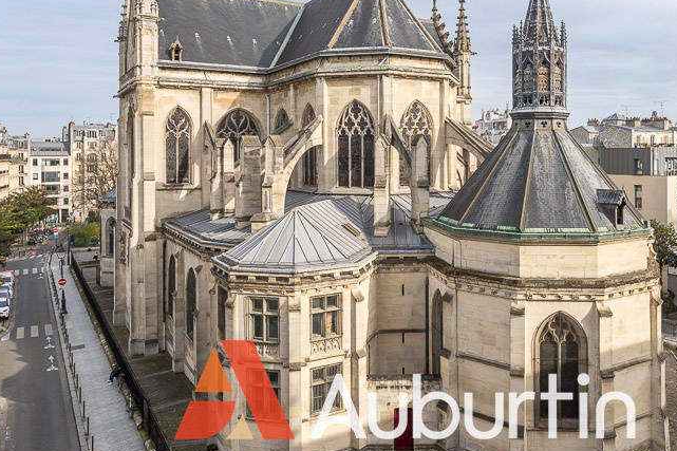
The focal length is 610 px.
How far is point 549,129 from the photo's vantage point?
21055mm

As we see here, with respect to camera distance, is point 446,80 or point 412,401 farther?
point 446,80

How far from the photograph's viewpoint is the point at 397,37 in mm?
29237

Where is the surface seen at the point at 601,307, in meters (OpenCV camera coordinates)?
(8.13, 2.52, 18.27)

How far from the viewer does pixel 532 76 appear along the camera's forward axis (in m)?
21.6

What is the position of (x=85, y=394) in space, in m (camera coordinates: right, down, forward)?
(-11.18, 7.40, 29.64)

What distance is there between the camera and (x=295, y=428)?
20.5 meters

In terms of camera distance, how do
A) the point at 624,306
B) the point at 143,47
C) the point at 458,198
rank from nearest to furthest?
1. the point at 624,306
2. the point at 458,198
3. the point at 143,47

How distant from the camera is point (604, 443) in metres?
18.6

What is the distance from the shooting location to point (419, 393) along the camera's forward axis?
863 inches

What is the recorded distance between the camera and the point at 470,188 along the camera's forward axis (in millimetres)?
21930

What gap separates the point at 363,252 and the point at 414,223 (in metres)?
3.43

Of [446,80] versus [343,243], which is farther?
[446,80]

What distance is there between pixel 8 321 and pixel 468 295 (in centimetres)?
3545

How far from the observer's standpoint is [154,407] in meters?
26.8

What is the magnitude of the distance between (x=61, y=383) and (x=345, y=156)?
17.3 metres

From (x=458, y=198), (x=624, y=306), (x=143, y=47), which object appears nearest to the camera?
(x=624, y=306)

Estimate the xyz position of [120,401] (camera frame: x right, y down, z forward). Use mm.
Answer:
(-9254, 7478, 28499)

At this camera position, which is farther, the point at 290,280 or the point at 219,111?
the point at 219,111

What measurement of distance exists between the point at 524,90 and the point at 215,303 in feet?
45.8

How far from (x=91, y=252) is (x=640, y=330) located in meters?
61.5

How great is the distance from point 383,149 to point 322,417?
10289mm

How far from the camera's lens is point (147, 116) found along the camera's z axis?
3258cm
